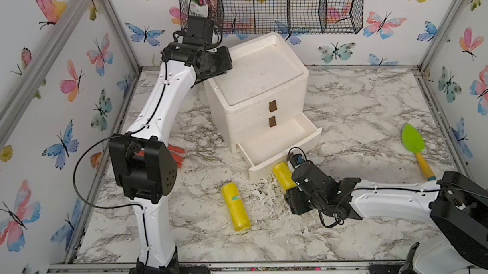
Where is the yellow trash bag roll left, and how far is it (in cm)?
(241, 221), 81.3 cm
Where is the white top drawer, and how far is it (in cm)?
(272, 104), 85.5 cm
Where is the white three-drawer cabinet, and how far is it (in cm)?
(259, 104), 82.4 cm
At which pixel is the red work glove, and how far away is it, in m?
(177, 152), 0.992 m
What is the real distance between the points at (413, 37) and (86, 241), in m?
1.28
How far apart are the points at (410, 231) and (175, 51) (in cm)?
78.0
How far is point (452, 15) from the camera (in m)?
1.05
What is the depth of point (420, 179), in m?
0.93
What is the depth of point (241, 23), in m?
1.13
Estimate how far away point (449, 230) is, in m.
0.45
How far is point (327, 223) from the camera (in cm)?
84.7
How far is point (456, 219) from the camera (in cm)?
44.5
